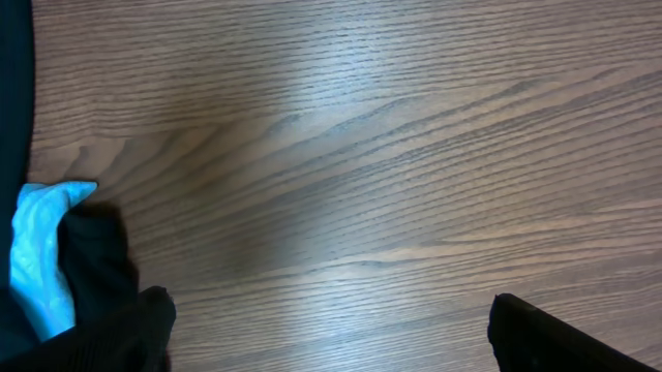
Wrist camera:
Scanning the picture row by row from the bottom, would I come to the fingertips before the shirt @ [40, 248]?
yes

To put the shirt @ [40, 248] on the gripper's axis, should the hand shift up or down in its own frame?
down

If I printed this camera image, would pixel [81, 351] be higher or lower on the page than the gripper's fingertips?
lower

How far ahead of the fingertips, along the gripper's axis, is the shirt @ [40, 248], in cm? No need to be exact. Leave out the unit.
11

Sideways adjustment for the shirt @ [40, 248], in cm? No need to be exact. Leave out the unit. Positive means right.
-19

